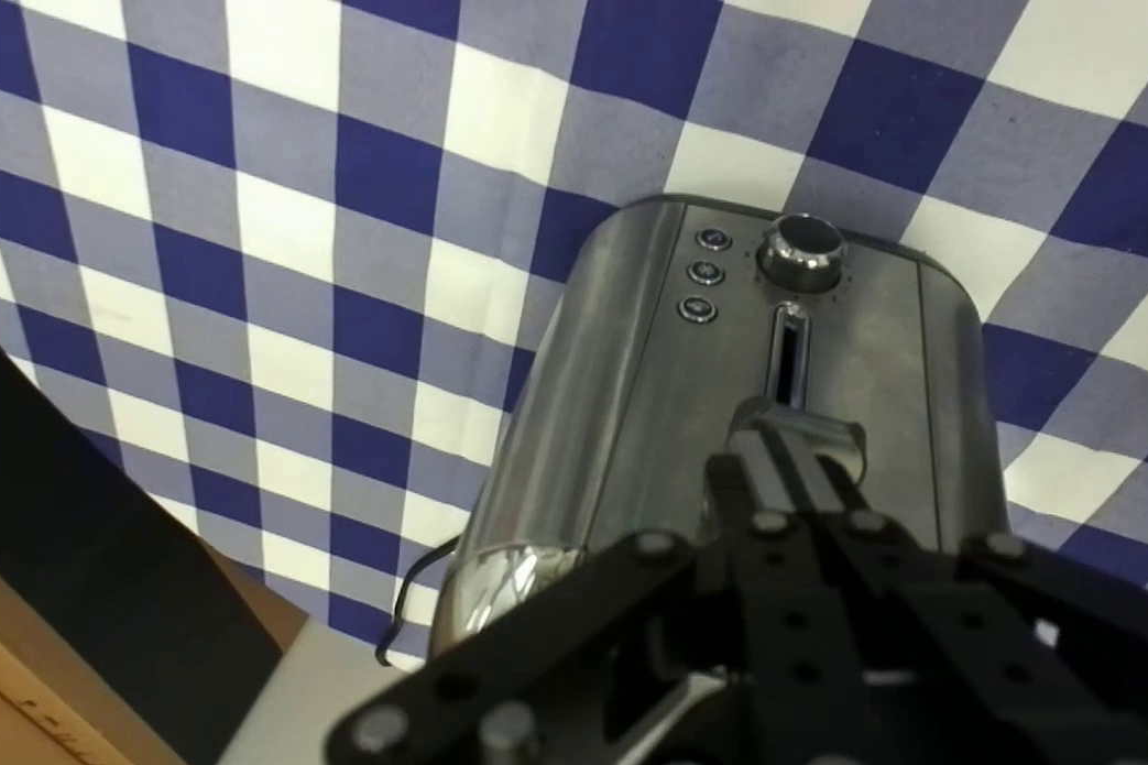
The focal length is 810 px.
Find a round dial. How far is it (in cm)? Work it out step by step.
Position in the image: (801, 252)
Opposite edges: (760, 245), (841, 262)
Size in pixels = √((841 - 760)² + (262 - 245)²) = 83 px
Actual size ≈ 2.5 cm
Distance = focal length × actual size / size in pixels = 810 × 2.5 / 83 = 24.4 cm
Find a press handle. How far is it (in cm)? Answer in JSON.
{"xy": [806, 421], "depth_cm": 17.7}
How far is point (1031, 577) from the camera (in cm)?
11.5
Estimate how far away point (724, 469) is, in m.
0.159
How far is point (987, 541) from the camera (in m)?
0.124
